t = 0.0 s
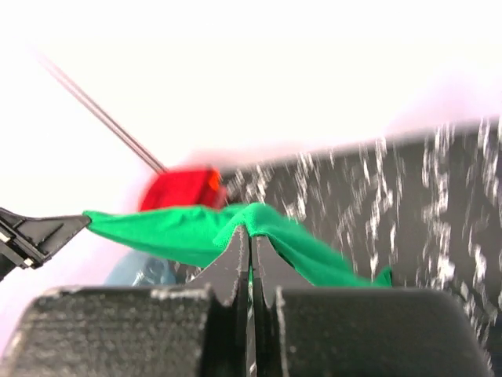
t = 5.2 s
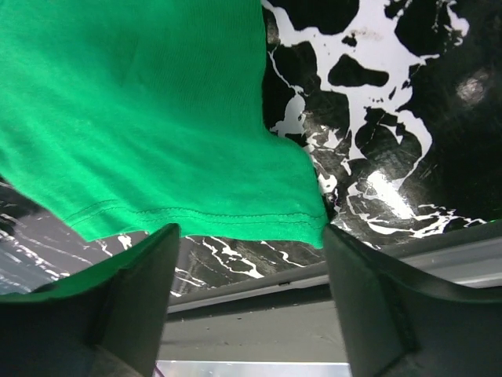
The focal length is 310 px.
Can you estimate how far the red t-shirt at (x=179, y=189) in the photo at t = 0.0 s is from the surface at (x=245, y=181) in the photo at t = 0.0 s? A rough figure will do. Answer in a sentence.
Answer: The distance separating the surface at (x=245, y=181) in the photo at t = 0.0 s and the red t-shirt at (x=179, y=189) in the photo at t = 0.0 s is roughly 21 cm.
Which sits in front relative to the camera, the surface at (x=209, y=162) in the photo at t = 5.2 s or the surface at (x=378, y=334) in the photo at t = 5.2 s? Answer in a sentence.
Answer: Out of the surface at (x=209, y=162) in the photo at t = 5.2 s and the surface at (x=378, y=334) in the photo at t = 5.2 s, closest to the camera is the surface at (x=378, y=334) in the photo at t = 5.2 s.
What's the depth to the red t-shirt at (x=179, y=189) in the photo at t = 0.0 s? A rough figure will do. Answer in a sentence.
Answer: Along the camera's viewing axis, the red t-shirt at (x=179, y=189) in the photo at t = 0.0 s is 94 cm out.
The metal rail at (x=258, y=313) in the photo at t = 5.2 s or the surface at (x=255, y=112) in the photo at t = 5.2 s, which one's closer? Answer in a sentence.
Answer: When the surface at (x=255, y=112) in the photo at t = 5.2 s and the metal rail at (x=258, y=313) in the photo at t = 5.2 s are compared by distance to the camera, the closer is the surface at (x=255, y=112) in the photo at t = 5.2 s.
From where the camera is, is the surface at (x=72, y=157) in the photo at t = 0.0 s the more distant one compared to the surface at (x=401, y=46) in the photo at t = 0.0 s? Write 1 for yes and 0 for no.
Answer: 1
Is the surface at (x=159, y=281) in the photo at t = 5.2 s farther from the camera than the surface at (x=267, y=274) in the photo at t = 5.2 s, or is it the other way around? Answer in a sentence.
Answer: Of the surface at (x=159, y=281) in the photo at t = 5.2 s and the surface at (x=267, y=274) in the photo at t = 5.2 s, the more distant from the viewpoint is the surface at (x=267, y=274) in the photo at t = 5.2 s.
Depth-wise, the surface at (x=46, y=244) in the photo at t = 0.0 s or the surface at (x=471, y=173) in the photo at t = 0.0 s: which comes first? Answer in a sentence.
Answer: Looking at the surface at (x=46, y=244) in the photo at t = 0.0 s and the surface at (x=471, y=173) in the photo at t = 0.0 s, what sits nearer the lens is the surface at (x=46, y=244) in the photo at t = 0.0 s.
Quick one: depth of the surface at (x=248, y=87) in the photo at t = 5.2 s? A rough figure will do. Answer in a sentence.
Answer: The z-distance from the camera to the surface at (x=248, y=87) in the photo at t = 5.2 s is 10 cm.
